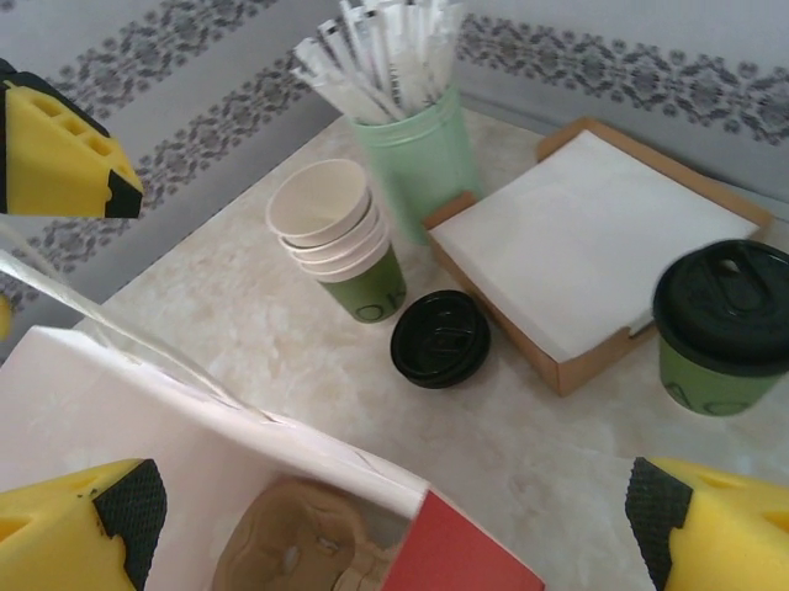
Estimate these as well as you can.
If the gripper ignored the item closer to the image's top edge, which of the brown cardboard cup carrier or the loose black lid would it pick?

The brown cardboard cup carrier.

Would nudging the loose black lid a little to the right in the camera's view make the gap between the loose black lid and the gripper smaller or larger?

Larger.

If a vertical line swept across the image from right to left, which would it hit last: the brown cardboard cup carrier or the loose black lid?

The brown cardboard cup carrier.

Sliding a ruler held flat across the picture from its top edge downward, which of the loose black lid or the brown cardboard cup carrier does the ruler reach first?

The loose black lid.

